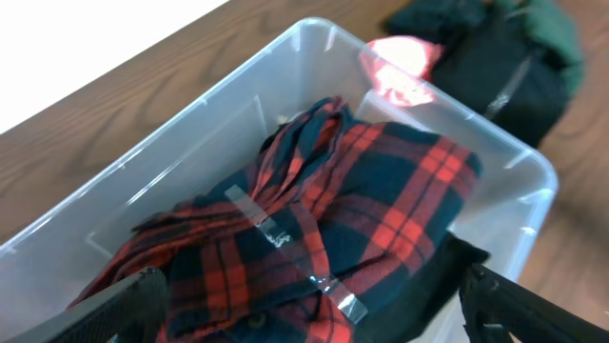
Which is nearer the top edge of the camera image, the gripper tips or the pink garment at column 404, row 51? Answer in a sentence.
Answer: The pink garment at column 404, row 51 is closer to the top edge than the gripper tips.
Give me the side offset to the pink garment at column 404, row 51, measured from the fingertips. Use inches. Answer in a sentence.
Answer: Lining my fingers up with the pink garment at column 404, row 51 takes a sideways move of 5.7 inches to the right.
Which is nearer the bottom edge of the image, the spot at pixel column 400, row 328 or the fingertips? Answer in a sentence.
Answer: The spot at pixel column 400, row 328 is nearer the bottom of the image than the fingertips.
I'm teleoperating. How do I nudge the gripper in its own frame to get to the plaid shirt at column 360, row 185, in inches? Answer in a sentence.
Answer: In gripper coordinates, the offset from the fingertips to the plaid shirt at column 360, row 185 is 1.7 inches to the right, 1.8 inches down and 5.7 inches forward.
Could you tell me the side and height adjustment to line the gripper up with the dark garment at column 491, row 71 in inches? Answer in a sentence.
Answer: For the TCP to aim directly at the dark garment at column 491, row 71, the required in-plane correction is 9.1 inches to the right and 0.6 inches up.
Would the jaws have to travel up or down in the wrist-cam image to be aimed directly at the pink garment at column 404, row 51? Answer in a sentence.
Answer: In the gripper's camera frame, the direction toward the pink garment at column 404, row 51 is up.
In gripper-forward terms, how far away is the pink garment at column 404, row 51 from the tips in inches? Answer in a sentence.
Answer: Only counting the approach direction, the pink garment at column 404, row 51 is forward of the fingertip plane by 16.5 inches.
